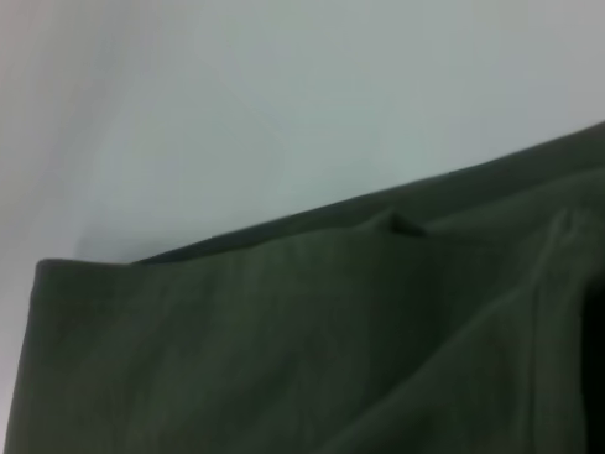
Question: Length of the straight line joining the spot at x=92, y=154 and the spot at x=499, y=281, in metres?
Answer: Approx. 0.230 m

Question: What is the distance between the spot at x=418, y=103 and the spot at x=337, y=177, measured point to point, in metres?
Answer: Approx. 0.041 m

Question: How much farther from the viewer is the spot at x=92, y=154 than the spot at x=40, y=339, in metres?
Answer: Approx. 0.061 m

